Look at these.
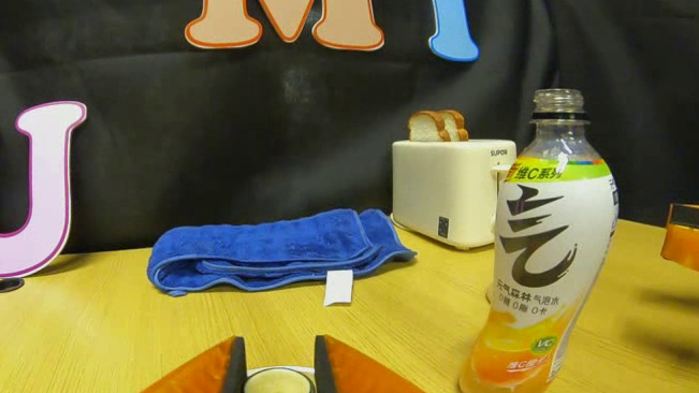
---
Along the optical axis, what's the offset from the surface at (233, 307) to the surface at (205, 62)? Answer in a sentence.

From the viewpoint, the surface at (205, 62) is farther than the surface at (233, 307) by approximately 13.4 cm.

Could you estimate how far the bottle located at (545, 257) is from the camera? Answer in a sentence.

Along the camera's viewing axis, the bottle located at (545, 257) is 14.2 cm out.

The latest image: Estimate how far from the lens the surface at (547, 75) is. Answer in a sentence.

The surface at (547, 75) lies at roughly 84.0 cm from the camera.

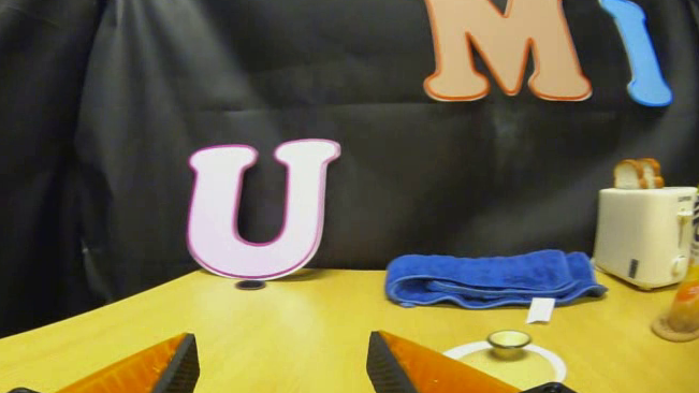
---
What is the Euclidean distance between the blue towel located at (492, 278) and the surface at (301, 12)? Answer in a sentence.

The actual distance between the blue towel located at (492, 278) and the surface at (301, 12) is close to 68.3 cm.

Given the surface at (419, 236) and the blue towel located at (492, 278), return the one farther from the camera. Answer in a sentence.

Seen from the camera, of the surface at (419, 236) and the blue towel located at (492, 278) the further one is the surface at (419, 236).

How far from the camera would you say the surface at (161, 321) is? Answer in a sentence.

Measured from the camera, the surface at (161, 321) is 37.5 cm away.

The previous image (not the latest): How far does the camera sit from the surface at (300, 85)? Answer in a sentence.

Looking through the camera, the surface at (300, 85) is about 56.5 cm away.

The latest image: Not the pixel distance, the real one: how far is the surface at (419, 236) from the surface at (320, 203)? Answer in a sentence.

Measured in 3D, the distance from the surface at (419, 236) to the surface at (320, 203) is 21.5 cm.

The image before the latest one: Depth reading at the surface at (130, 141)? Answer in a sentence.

From the look of it, the surface at (130, 141) is 46.4 cm from the camera.

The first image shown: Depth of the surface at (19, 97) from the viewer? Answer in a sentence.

From the look of it, the surface at (19, 97) is 34.2 cm from the camera.

